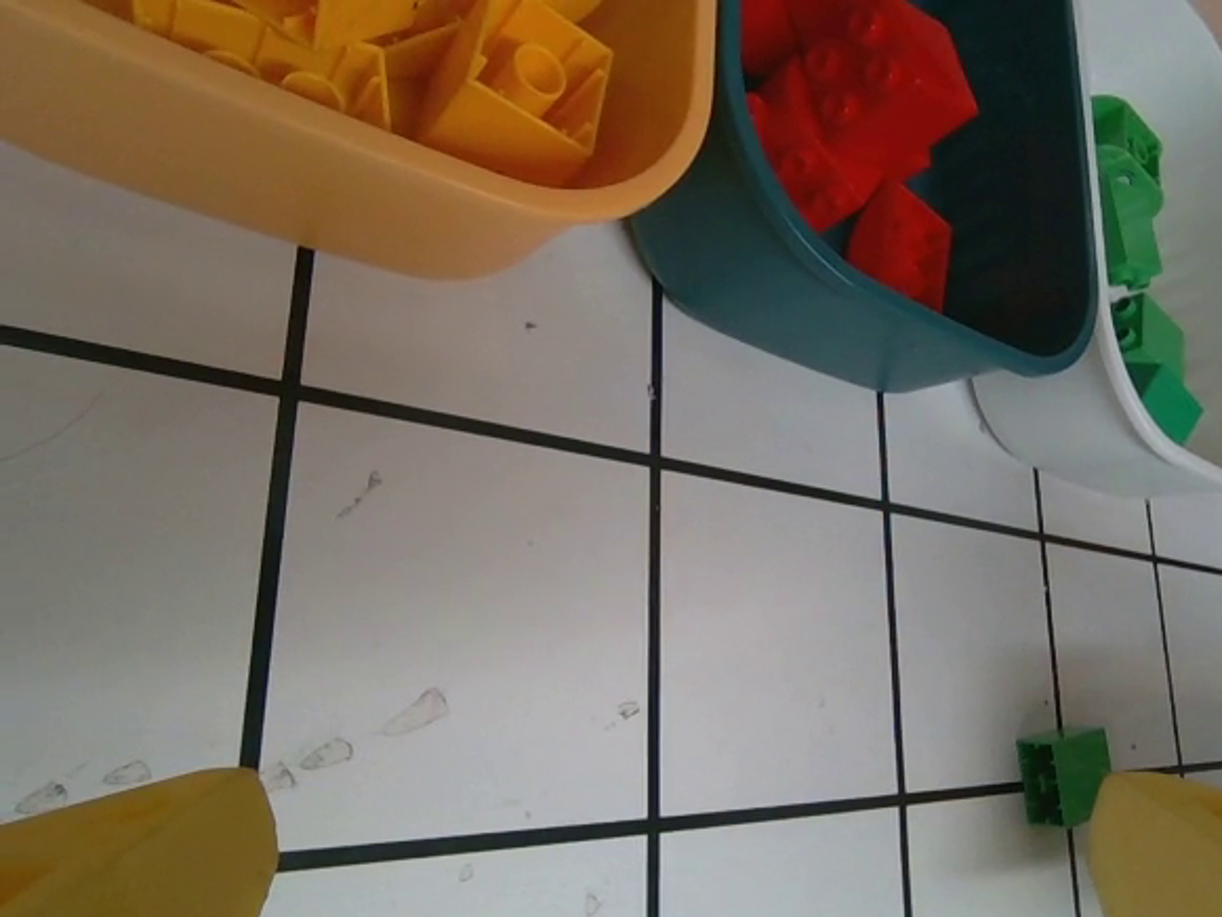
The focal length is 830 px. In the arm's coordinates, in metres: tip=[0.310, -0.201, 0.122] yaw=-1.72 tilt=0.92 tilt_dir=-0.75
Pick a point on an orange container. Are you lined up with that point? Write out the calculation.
Orange container: at (106, 99)
Where the gripper would land if lowered straight down: (368, 770)
Error right in the image ≈ -0.067 m
Error up in the image ≈ 0.109 m
Image right, in the arm's axes = (cos(yaw), sin(yaw)) = (cos(-1.72), sin(-1.72)) = (-0.149, -0.989)
Image up, in the arm's axes = (-sin(yaw), cos(yaw)) = (0.989, -0.149)
Move = error right × image right + error up × image up = -0.067 × (-0.149, -0.989) + 0.109 × (0.989, -0.149) = (0.118, 0.050) m
Target = tip + move = (0.310, -0.201) + (0.118, 0.050) = (0.428, -0.151) m
Length of the move = √(0.118² + 0.050²) = 0.128 m
Lined up (within 0.02 m)? 0.128 ≥ 0.02, so no
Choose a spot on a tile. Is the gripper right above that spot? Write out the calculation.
Tile: at (465, 579)
Where the gripper would land if lowered straight down: (368, 770)
Error right in the image ≈ 0.019 m
Error up in the image ≈ 0.043 m
Image right, in the arm's axes = (cos(yaw), sin(yaw)) = (cos(-1.72), sin(-1.72)) = (-0.149, -0.989)
Image up, in the arm's axes = (-sin(yaw), cos(yaw)) = (0.989, -0.149)
Move = error right × image right + error up × image up = 0.019 × (-0.149, -0.989) + 0.043 × (0.989, -0.149) = (0.040, -0.025) m
Target = tip + move = (0.310, -0.201) + (0.040, -0.025) = (0.350, -0.226) m
Length of the move = √(0.040² + (-0.025)²) = 0.047 m
Lined up (within 0.02 m)? 0.047 ≥ 0.02, so no
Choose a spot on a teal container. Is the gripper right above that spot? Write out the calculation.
Teal container: at (726, 242)
Where the gripper would land if lowered straight down: (368, 770)
Error right in the image ≈ 0.065 m
Error up in the image ≈ 0.130 m
Image right, in the arm's axes = (cos(yaw), sin(yaw)) = (cos(-1.72), sin(-1.72)) = (-0.149, -0.989)
Image up, in the arm's axes = (-sin(yaw), cos(yaw)) = (0.989, -0.149)
Move = error right × image right + error up × image up = 0.065 × (-0.149, -0.989) + 0.130 × (0.989, -0.149) = (0.119, -0.084) m
Target = tip + move = (0.310, -0.201) + (0.119, -0.084) = (0.429, -0.285) m
Length of the move = √(0.119² + (-0.084)²) = 0.146 m
Lined up (within 0.02 m)? 0.146 ≥ 0.02, so no
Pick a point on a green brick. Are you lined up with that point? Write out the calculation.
Green brick: at (1063, 766)
Where the gripper would land if lowered straight down: (368, 770)
Error right in the image ≈ 0.249 m
Error up in the image ≈ -0.005 m
Image right, in the arm's axes = (cos(yaw), sin(yaw)) = (cos(-1.72), sin(-1.72)) = (-0.149, -0.989)
Image up, in the arm's axes = (-sin(yaw), cos(yaw)) = (0.989, -0.149)
Move = error right × image right + error up × image up = 0.249 × (-0.149, -0.989) + (-0.005) × (0.989, -0.149) = (-0.042, -0.246) m
Target = tip + move = (0.310, -0.201) + (-0.042, -0.246) = (0.268, -0.447) m
Length of the move = √((-0.042)² + (-0.246)²) = 0.250 m
Lined up (within 0.02 m)? 0.250 ≥ 0.02, so no
